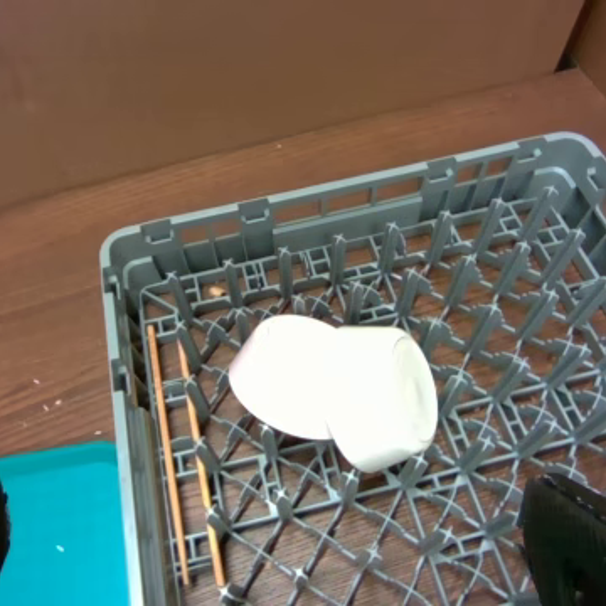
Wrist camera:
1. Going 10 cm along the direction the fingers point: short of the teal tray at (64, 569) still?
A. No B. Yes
B.
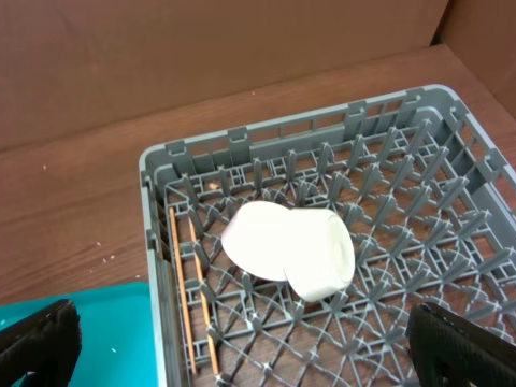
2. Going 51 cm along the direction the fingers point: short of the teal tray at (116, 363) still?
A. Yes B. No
B.
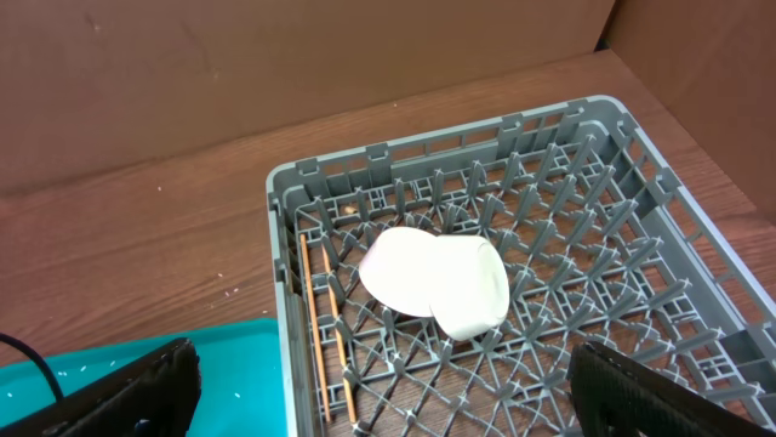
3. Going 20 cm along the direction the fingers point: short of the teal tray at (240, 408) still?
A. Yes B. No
A.
